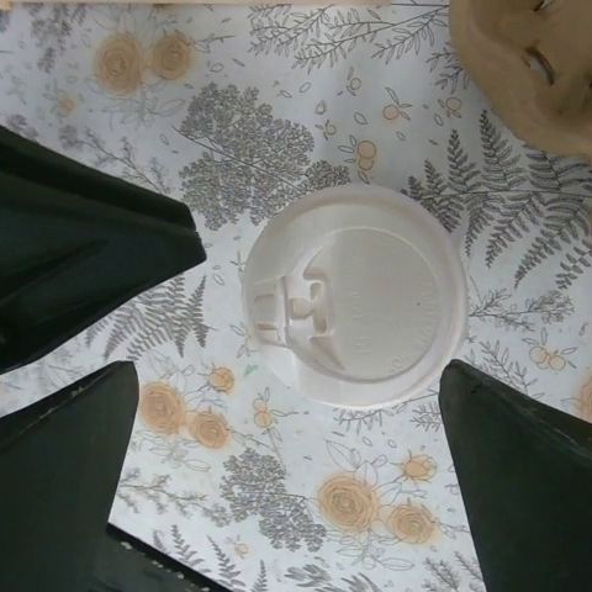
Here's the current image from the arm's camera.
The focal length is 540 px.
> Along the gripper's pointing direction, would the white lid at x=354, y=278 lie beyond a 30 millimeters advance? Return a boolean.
True
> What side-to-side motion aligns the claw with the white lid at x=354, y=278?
Right by 25 millimeters
